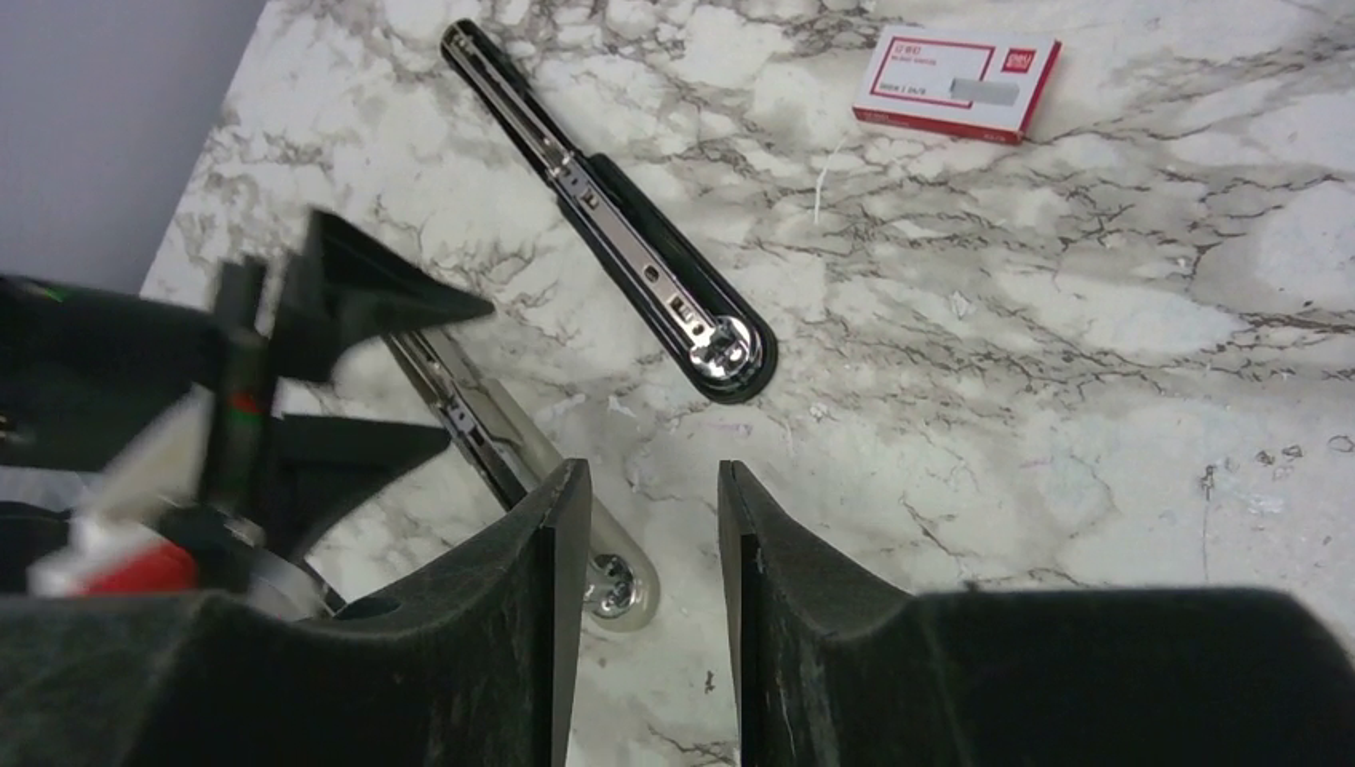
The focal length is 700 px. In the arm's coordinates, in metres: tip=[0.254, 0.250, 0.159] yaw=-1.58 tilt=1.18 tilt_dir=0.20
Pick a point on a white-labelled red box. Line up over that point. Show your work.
White-labelled red box: at (953, 83)
Where the gripper would land: (839, 518)
Offset right in the image ≈ 0.062 m
Offset up in the image ≈ 0.168 m
Image right, in the arm's axes = (cos(yaw), sin(yaw)) = (cos(-1.58), sin(-1.58)) = (-0.009, -1.000)
Image up, in the arm's axes = (-sin(yaw), cos(yaw)) = (1.000, -0.009)
Move = offset right * image right + offset up * image up = 0.062 * (-0.009, -1.000) + 0.168 * (1.000, -0.009) = (0.167, -0.064) m
New position = tip + move = (0.254, 0.250) + (0.167, -0.064) = (0.421, 0.186) m
Distance to move = sqrt(0.167^2 + (-0.064)^2) = 0.179 m
Lined up to begin with (within 0.02 m)? 0.179 >= 0.02, so no
